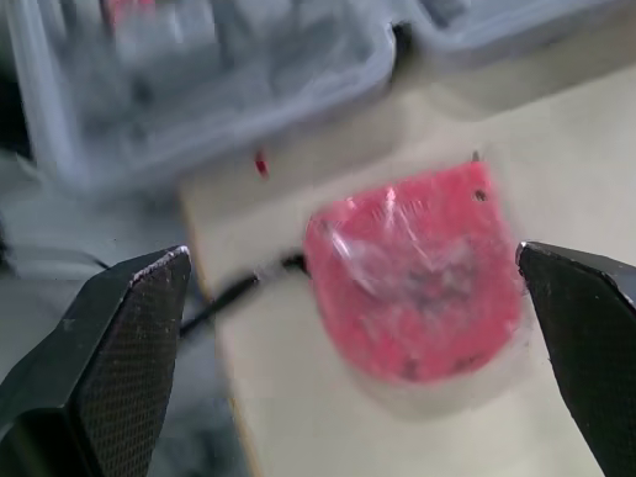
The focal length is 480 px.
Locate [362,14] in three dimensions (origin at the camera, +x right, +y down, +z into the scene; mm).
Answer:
(14, -72, 151)

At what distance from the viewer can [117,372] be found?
6.6cm

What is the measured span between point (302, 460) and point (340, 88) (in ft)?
0.350

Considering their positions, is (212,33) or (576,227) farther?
(212,33)

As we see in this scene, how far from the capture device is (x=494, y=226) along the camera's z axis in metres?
0.133

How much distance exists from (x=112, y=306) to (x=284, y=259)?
0.082 metres

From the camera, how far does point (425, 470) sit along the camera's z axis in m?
0.130

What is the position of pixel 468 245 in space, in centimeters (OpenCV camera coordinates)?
(4.1, 0.2, 13.3)

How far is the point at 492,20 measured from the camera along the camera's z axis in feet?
0.474

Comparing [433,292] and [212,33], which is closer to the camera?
[433,292]

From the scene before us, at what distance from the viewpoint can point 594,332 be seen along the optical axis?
7.6 centimetres

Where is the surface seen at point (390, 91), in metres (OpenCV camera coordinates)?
(0.024, -0.049, 0.159)

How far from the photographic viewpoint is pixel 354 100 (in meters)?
0.144

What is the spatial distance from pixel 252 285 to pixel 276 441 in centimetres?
4.5

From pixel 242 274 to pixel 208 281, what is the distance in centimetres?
1.1

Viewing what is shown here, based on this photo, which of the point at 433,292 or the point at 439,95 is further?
the point at 439,95

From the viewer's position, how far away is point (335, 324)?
0.432ft

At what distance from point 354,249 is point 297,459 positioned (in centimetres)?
6.0

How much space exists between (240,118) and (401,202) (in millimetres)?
53

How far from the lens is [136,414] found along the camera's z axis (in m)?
0.070

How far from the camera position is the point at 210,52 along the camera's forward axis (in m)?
0.163
